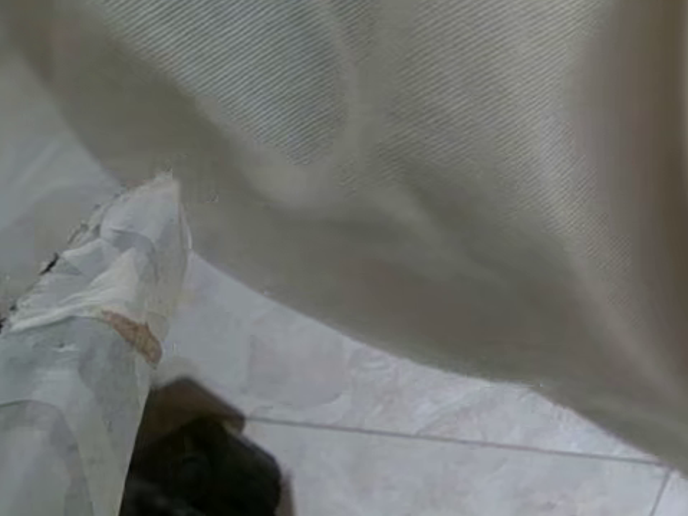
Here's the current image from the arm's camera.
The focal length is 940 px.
Give me the range from the camera to the spot at (19,242). 65.0 cm
What's the camera depth reading for the spot at (216,417)? 73.0 cm
How far would I have to move to get from the spot at (310,370) to the spot at (50,161) in a straight line? 24.0 cm
Ranking the spot at (210,453) and the spot at (467,417) by distance from the camera, which comes out farther? the spot at (467,417)
For this image, determine the depth of the spot at (50,161). 62.9 cm
Distance between the spot at (48,223) and the spot at (19,242) please 2.4 cm
